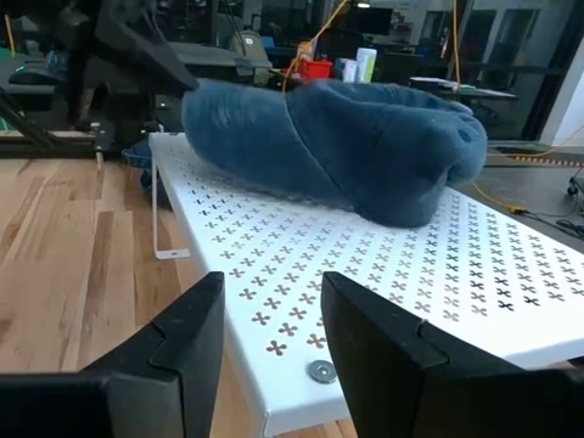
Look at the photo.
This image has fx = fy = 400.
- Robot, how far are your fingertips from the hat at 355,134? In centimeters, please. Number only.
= 15.9
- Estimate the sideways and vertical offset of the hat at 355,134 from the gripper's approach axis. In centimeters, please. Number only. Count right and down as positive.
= 5.9, -2.0
